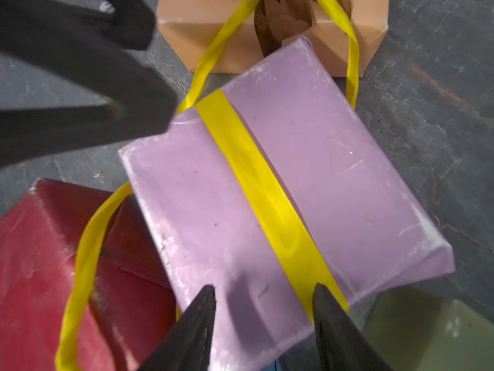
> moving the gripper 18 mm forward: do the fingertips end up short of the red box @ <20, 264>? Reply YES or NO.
YES
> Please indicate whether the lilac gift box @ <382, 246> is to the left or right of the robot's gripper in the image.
right
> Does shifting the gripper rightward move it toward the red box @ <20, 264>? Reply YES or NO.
NO
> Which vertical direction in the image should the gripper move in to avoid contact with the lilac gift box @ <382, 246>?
down
